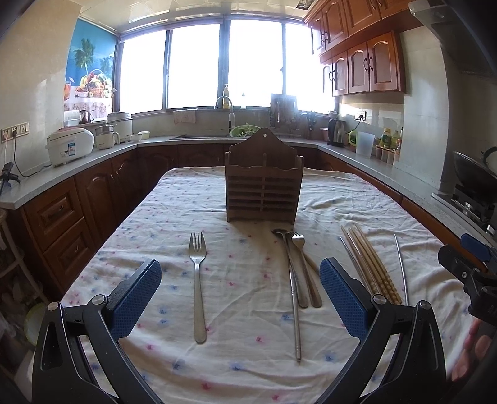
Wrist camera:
When you look at this photo, can you tell me which of the two, the brown wooden utensil holder at 264,183 or the lone steel fork at 198,280, is positioned farther away from the camera that took it? Format: JSON
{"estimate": "brown wooden utensil holder"}
When you look at this photo, can you tell me which of the two, the white flowered cloth at 248,367 or the spoon at 301,299, is positioned farther away from the camera that took it? Format: JSON
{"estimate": "spoon"}
Find the distance between the spoon at 301,299 and the lone steel fork at 198,280. In inches, please. Format: JSON
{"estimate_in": 5.5}
Please give distance of the white flowered cloth at 248,367 from the brown wooden utensil holder at 264,183. In inches, please. Format: JSON
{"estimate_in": 11.6}
In the real world, how wide is the brown wooden utensil holder at 264,183, in inches? Format: JSON
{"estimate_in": 5.7}
